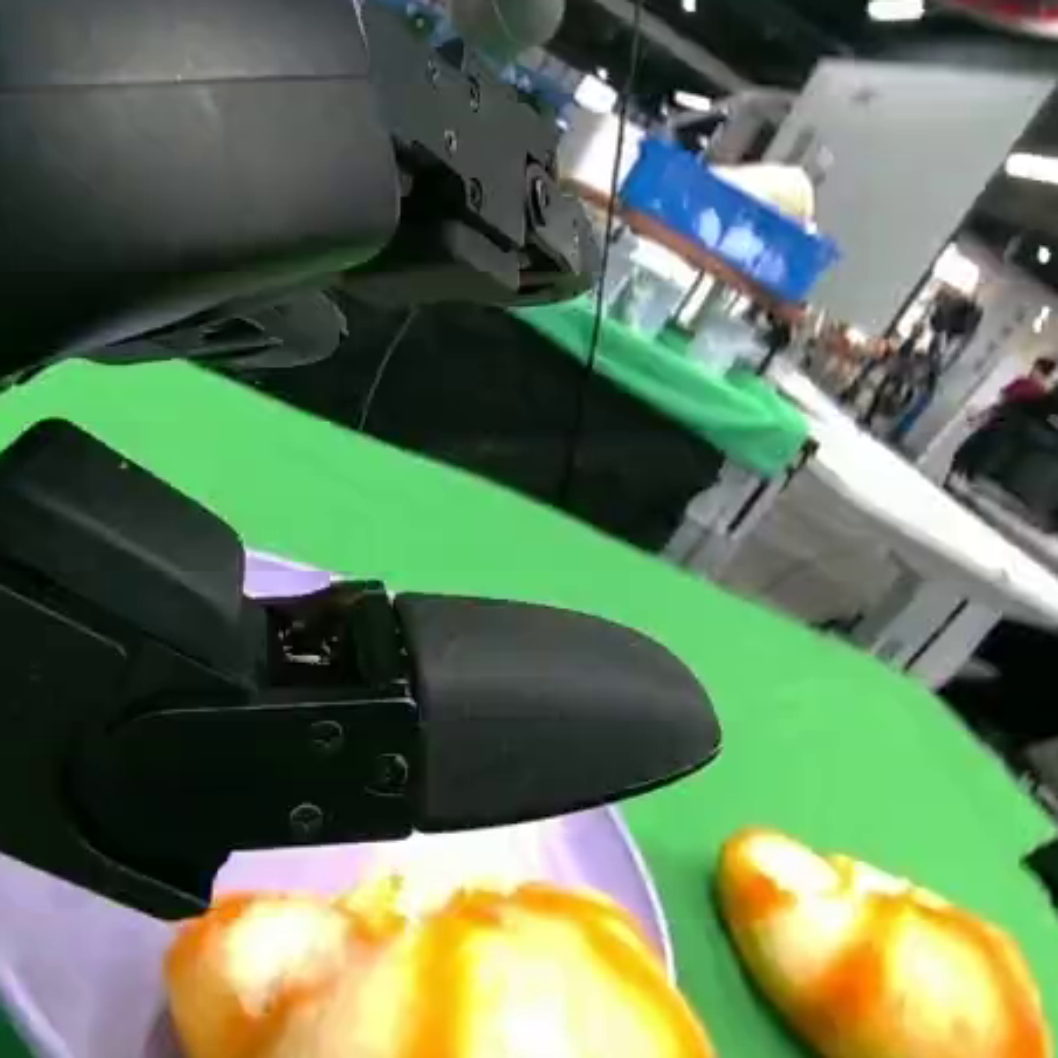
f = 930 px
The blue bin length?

22.2 cm

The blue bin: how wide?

6.6 cm

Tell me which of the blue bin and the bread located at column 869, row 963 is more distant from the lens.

the blue bin

